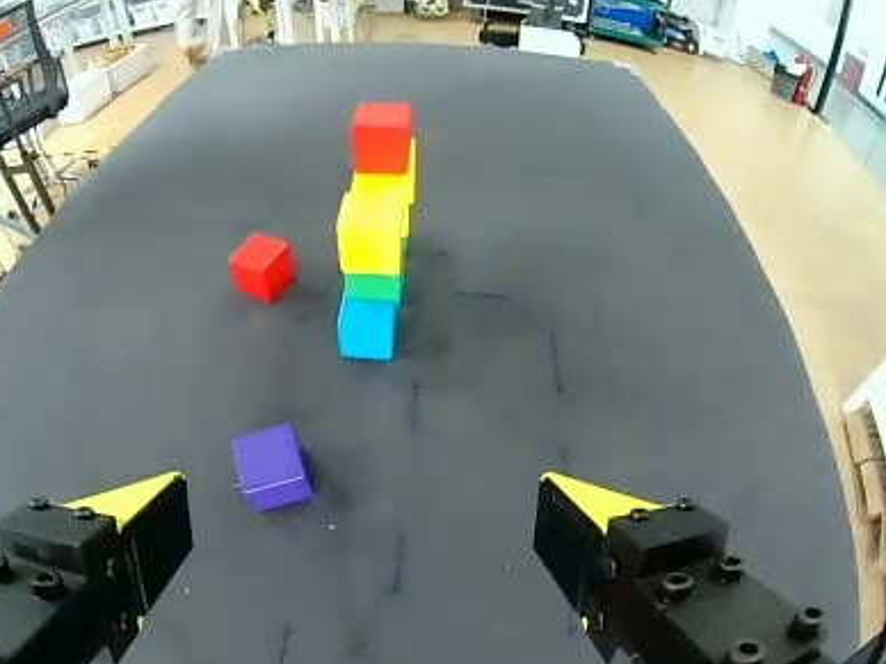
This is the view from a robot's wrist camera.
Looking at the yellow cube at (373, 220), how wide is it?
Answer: 3.2 centimetres
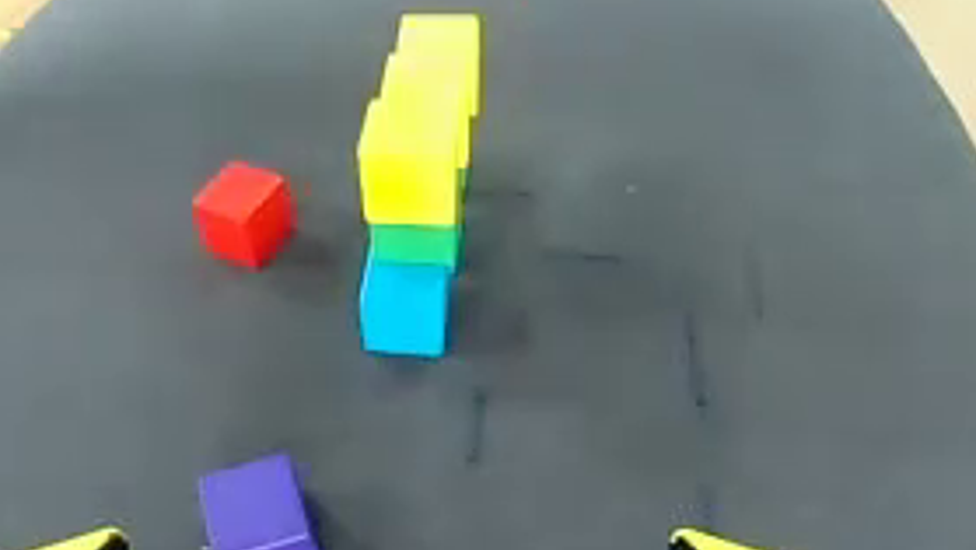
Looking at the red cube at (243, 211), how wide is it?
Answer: 4.1 centimetres
